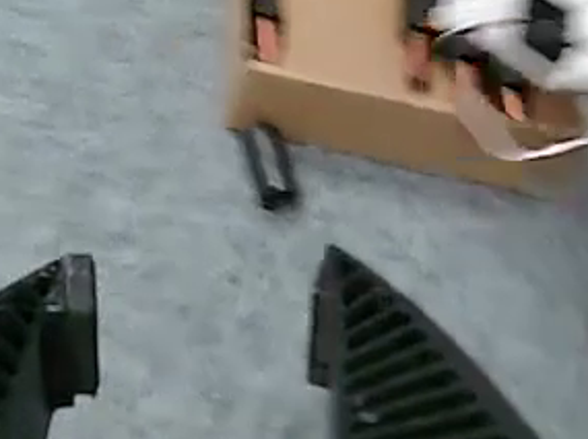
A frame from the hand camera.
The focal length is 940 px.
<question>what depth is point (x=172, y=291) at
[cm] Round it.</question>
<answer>That's 35 centimeters.</answer>
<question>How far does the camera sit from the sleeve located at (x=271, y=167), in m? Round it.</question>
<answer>The depth is 0.39 meters.</answer>
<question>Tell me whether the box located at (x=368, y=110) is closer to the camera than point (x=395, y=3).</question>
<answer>yes</answer>
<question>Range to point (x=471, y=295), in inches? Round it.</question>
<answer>Estimated at 15 inches.</answer>
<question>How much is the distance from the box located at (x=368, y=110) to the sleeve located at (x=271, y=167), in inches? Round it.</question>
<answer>That's roughly 2 inches.</answer>
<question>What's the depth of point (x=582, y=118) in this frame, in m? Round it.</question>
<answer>About 0.44 meters.</answer>
